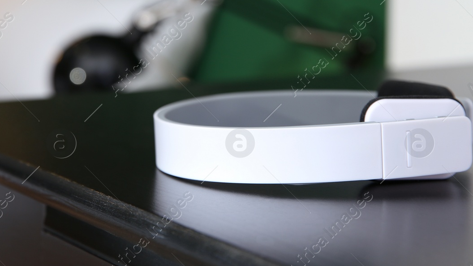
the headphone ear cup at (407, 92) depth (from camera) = 0.63 m
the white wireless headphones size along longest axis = 0.17 m
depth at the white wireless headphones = 0.56 m
